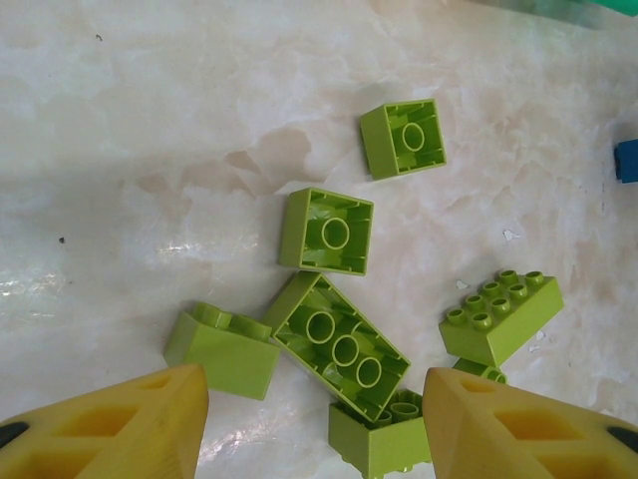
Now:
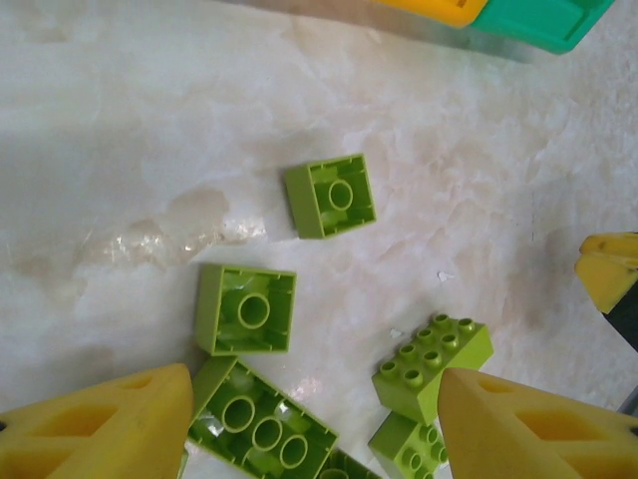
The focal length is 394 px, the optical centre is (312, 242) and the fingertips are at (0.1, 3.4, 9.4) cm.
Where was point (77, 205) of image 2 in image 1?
[186, 134]
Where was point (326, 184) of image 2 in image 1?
[399, 127]
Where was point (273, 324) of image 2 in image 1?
[351, 252]
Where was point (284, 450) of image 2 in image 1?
[360, 369]
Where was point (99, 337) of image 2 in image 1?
[201, 251]
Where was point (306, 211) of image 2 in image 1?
[381, 149]
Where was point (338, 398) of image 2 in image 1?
[407, 339]
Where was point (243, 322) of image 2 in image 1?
[326, 243]
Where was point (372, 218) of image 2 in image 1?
[442, 161]
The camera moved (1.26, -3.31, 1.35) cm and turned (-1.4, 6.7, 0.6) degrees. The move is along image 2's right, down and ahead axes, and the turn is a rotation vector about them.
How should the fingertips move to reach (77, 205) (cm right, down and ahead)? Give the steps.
Same point in image 1: (186, 134)
Lens distortion: small
Corrected for the turn = (186, 134) rotated by (1.4, -6.7, -0.6) degrees = (131, 120)
Shift in y = 120 - 205 = -85 px
Pixels from centre = 120 - 242 = -122 px
Depth = (focal length * move down - pixels from centre * move ahead) / shift = (394 * (-3.31) - (-122) * 1.35) / (-85) = (-1304.14 - (-164.7)) / (-85) = -1139.44 / (-85) = 13.4 cm
Right of the camera = (x - centre x) * depth / focal length = (77 - 312) * 13.4 / 394 = -8.0 cm
Down from the camera = (y - centre y) * depth / focal length = (205 - 242) * 13.4 / 394 = -1.3 cm
From the fingertips = (right, down, depth) - fingertips = (-8.0, -1.3, 13.4) - (0.1, 3.4, 9.4) = (-8.1, -4.7, 4.0) cm
Between the fingers? no
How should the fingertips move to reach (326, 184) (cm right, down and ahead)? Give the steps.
Same point in image 1: (399, 127)
Lens distortion: small
Corrected for the turn = (399, 127) rotated by (1.4, -6.7, -0.6) degrees = (351, 118)
Shift in y = 118 - 184 = -66 px
Pixels from centre = 118 - 242 = -124 px
Depth = (focal length * move down - pixels from centre * move ahead) / shift = (394 * (-3.31) - (-124) * 1.35) / (-66) = (-1304.14 - (-167.4)) / (-66) = -1136.74 / (-66) = 17.2 cm
Right of the camera = (x - centre x) * depth / focal length = (326 - 312) * 17.2 / 394 = 0.6 cm
Down from the camera = (y - centre y) * depth / focal length = (184 - 242) * 17.2 / 394 = -2.5 cm
From the fingertips = (right, down, depth) - fingertips = (0.6, -2.5, 17.2) - (0.1, 3.4, 9.4) = (0.5, -5.9, 7.8) cm
Between the fingers? no
